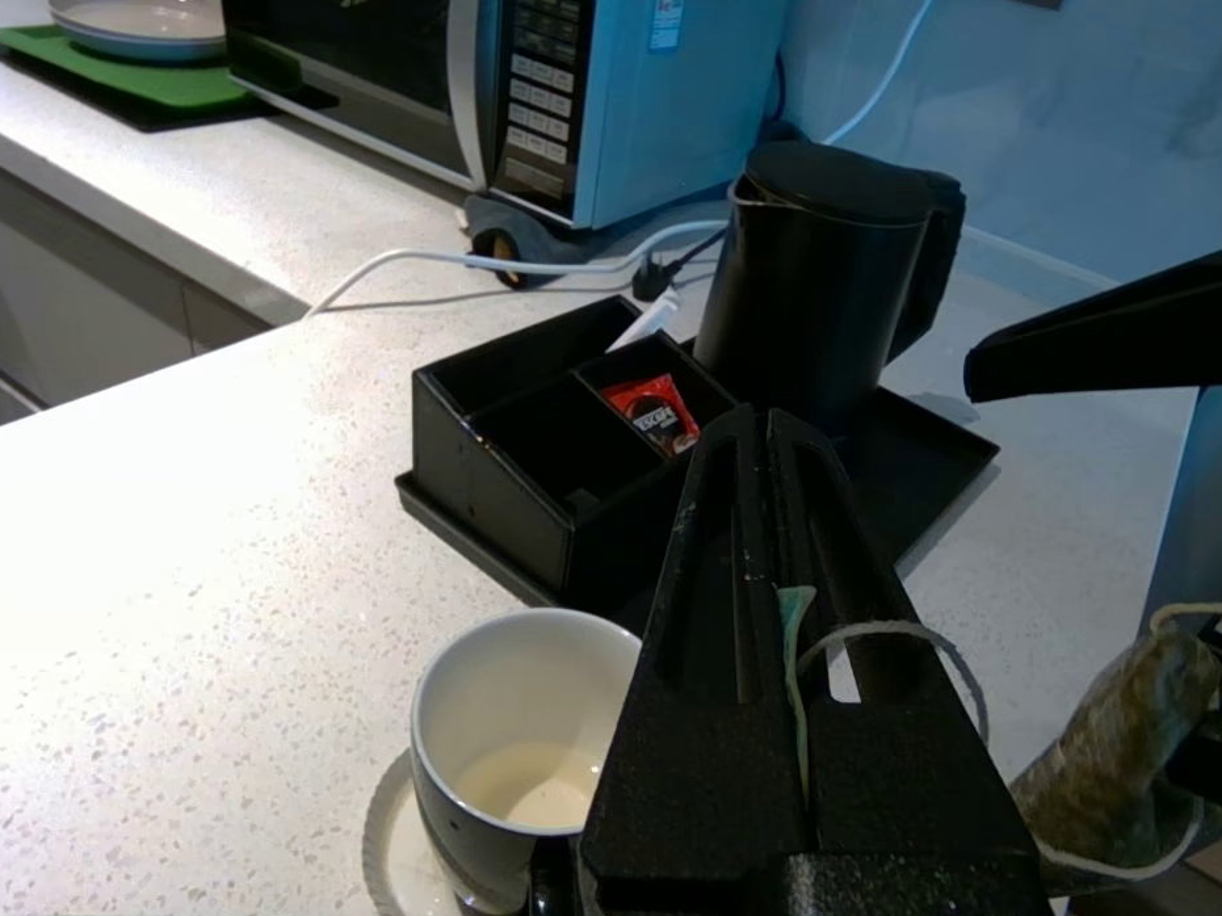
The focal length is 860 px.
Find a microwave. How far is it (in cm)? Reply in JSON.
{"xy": [572, 106], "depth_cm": 70.6}
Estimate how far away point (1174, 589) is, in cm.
100.1
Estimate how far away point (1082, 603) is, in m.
0.54
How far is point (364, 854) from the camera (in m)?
0.33
